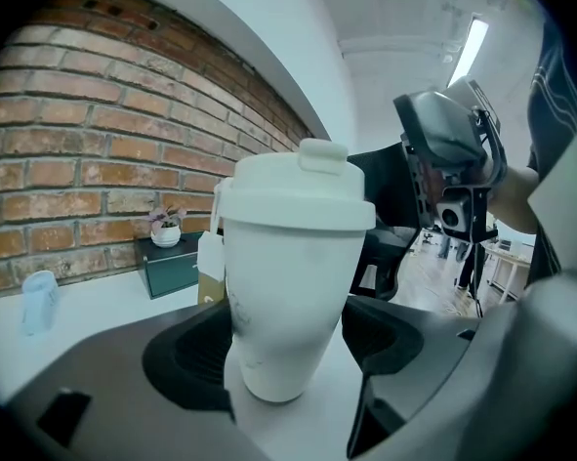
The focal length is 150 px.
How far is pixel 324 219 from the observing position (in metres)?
0.05

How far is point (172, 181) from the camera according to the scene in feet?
0.96

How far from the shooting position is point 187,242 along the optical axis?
0.29 metres

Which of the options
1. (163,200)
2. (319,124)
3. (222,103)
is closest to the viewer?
(163,200)

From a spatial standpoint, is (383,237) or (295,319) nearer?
(295,319)

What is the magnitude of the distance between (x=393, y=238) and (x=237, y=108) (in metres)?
0.99

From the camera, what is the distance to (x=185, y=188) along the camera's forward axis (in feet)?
1.08

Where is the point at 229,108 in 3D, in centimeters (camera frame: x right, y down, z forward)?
(-18.8, -39.6, 37.6)

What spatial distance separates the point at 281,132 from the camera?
2.099 ft

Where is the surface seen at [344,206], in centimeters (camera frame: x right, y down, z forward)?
(1.8, -0.8, 4.6)

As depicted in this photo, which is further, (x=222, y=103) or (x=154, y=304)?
(x=222, y=103)

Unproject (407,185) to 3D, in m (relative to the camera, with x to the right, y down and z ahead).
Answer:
(0.121, -0.046, 0.123)

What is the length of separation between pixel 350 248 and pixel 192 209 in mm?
420

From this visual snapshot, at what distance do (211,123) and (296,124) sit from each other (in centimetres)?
56.5

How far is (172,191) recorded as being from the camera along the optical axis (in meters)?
0.30

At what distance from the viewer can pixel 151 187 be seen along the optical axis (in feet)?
0.83

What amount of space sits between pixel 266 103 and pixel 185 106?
36.9cm

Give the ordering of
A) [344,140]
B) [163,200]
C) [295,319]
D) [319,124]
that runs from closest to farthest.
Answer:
[295,319] → [163,200] → [319,124] → [344,140]

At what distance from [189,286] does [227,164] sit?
0.37 metres

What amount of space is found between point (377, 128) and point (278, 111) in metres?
2.32

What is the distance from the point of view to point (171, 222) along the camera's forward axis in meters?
0.24

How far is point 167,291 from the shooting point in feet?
0.68

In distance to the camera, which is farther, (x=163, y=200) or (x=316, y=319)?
(x=163, y=200)
